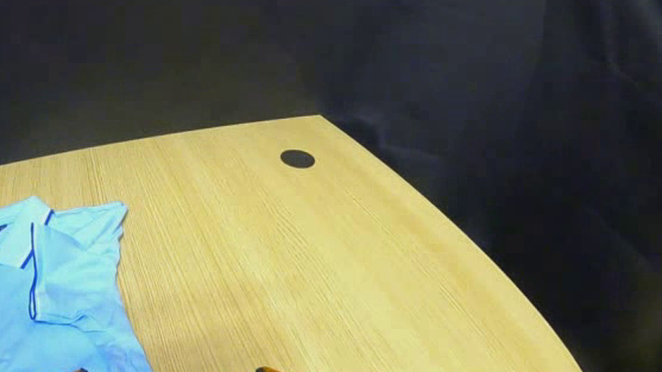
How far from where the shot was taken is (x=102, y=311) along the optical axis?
0.256m

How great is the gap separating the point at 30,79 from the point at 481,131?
2.540ft

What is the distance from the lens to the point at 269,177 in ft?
1.666

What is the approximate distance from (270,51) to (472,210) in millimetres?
583

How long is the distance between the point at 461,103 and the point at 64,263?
714mm

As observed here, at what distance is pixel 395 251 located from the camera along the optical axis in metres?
0.434

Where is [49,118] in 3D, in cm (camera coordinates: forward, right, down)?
(41.3, -37.4, -11.8)

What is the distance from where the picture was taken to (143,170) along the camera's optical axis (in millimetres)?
466

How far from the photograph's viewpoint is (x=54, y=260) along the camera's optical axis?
28.4 cm

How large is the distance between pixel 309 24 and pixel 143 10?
248 millimetres

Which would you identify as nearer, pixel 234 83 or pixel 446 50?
pixel 234 83

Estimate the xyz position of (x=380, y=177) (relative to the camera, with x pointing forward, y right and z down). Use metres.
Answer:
(0.567, 0.076, -0.014)

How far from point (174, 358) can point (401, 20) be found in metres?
0.658

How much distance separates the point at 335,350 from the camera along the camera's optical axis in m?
0.303

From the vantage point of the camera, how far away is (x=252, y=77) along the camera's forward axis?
565mm

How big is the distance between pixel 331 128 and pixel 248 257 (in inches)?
14.62

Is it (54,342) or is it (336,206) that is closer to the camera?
(54,342)

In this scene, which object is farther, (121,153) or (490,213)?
(490,213)

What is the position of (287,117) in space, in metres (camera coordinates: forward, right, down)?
(0.676, -0.073, -0.139)

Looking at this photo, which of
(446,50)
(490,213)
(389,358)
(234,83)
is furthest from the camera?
(490,213)

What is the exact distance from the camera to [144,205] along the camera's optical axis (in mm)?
406

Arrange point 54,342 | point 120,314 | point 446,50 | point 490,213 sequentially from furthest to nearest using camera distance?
point 490,213, point 446,50, point 120,314, point 54,342

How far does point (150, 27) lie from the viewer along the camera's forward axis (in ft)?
1.337
